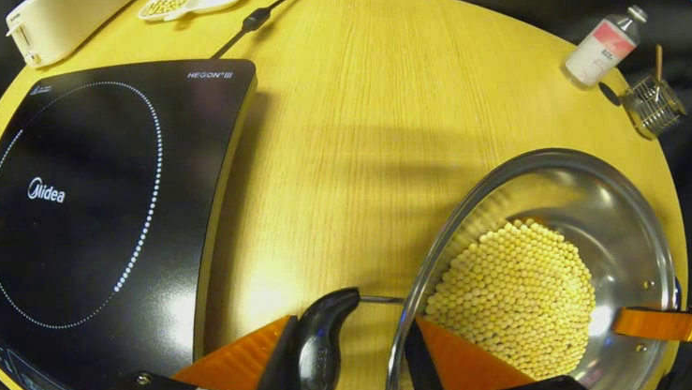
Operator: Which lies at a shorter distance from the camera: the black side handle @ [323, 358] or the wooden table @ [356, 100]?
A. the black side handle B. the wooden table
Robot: A
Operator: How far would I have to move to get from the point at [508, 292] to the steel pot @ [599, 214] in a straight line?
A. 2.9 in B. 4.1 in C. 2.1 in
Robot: B
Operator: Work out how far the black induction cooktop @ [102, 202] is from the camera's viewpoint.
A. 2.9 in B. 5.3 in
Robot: B
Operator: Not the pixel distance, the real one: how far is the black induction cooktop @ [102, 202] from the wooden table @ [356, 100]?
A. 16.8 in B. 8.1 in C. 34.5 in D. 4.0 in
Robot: B
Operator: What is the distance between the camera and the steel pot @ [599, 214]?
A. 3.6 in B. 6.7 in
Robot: B
